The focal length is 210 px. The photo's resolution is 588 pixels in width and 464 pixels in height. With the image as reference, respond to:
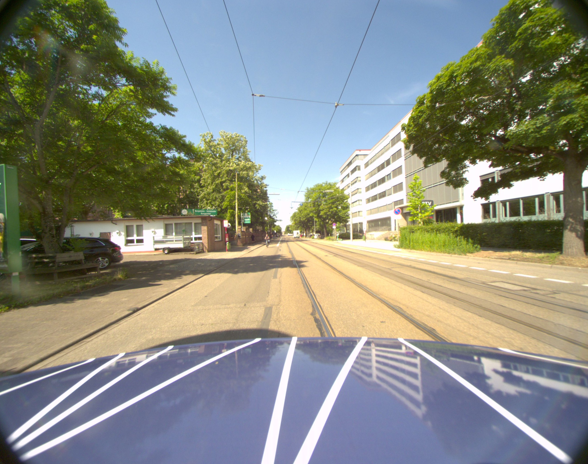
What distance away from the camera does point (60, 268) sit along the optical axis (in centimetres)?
742

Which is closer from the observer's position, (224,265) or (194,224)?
(224,265)

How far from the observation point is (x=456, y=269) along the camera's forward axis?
27.0ft

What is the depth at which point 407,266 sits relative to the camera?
9249mm

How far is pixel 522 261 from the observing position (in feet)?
28.3

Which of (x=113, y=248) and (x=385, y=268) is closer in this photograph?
(x=385, y=268)

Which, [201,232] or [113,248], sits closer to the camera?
[113,248]

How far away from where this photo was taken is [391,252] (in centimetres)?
1601

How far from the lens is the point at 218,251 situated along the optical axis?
2132 cm

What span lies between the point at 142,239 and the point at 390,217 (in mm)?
41170

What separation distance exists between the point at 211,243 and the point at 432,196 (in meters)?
30.1

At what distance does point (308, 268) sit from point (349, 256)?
5.18 m

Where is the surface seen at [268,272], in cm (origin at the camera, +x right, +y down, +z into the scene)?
(-118, 169, 907)

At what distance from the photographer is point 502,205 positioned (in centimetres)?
2089

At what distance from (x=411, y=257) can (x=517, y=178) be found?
629 centimetres

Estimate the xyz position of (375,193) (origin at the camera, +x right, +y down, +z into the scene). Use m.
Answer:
(19.12, -9.62, 49.13)

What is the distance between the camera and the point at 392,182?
135ft

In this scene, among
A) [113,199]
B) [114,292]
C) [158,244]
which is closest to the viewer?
[114,292]

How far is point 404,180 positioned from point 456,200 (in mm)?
13022

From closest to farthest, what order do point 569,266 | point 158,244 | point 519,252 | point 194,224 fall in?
point 569,266 → point 519,252 → point 158,244 → point 194,224

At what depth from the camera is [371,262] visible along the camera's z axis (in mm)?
10644

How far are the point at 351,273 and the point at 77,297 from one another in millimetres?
8771

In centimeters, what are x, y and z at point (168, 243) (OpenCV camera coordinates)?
(-1154, 85, 1877)
